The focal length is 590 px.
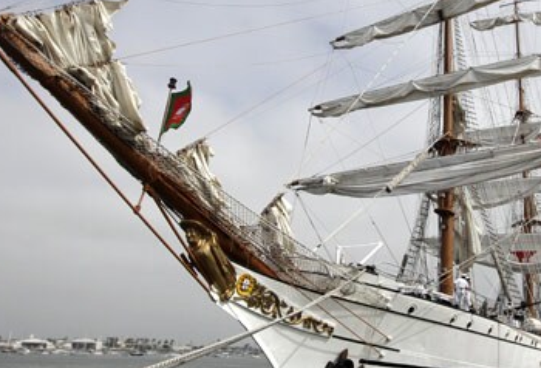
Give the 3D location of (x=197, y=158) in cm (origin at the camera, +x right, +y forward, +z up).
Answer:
(-123, 1068, 46)

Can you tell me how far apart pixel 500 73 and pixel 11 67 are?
12814 mm

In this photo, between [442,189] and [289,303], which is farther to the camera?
[442,189]

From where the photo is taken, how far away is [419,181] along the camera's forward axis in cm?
1529

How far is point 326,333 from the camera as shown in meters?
11.1

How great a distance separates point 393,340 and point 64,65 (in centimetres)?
770

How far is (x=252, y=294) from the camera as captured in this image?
35.4 feet

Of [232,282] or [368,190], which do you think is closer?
[232,282]

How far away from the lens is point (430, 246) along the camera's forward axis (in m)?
28.1

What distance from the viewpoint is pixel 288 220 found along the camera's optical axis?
12.0m

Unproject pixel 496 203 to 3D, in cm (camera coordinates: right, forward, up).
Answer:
(1094, 2721, -96)

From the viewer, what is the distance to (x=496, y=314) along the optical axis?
1533 cm

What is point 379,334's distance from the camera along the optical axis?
11.5 m

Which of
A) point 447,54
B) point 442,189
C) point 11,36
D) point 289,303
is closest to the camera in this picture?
point 11,36

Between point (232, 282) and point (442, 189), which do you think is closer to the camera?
point (232, 282)

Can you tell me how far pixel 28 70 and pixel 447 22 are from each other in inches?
572

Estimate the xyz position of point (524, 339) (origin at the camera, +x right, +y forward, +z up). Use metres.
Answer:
(6.90, 15.30, -4.25)

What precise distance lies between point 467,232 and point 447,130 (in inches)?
167

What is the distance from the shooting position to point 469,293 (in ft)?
48.1

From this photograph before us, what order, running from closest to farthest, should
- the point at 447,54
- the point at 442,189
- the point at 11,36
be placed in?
the point at 11,36
the point at 442,189
the point at 447,54

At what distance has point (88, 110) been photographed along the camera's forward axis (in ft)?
31.7

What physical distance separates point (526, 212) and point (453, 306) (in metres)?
22.7

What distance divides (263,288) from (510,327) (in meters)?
7.88
